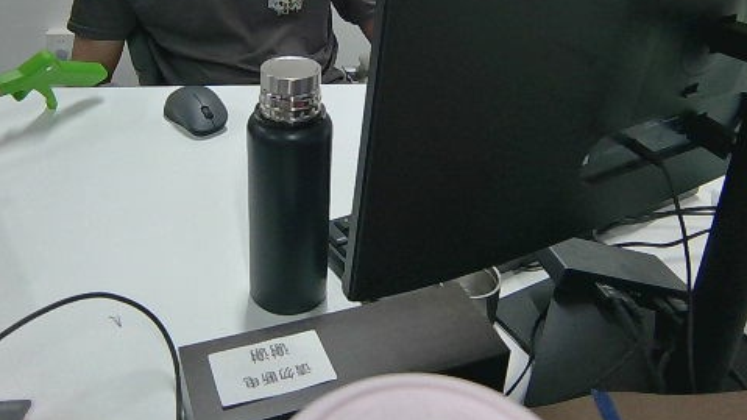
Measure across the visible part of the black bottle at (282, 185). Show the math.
Physical size ≈ 6.7 cm
Opposite edges: (248, 185), (329, 185)
Size in pixels = 329 − 248 = 81 px
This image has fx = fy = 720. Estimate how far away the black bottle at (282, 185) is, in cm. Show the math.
Distance from the camera = focal length × physical size ÷ size in pixels = 720 × 6.7 ÷ 81 = 59.6 cm
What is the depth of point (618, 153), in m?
0.52
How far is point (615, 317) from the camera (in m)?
0.59
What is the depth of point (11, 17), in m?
2.17
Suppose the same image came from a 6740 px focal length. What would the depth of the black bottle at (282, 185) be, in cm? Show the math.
Distance from the camera = focal length × physical size ÷ size in pixels = 6740 × 6.7 ÷ 81 = 557.5 cm
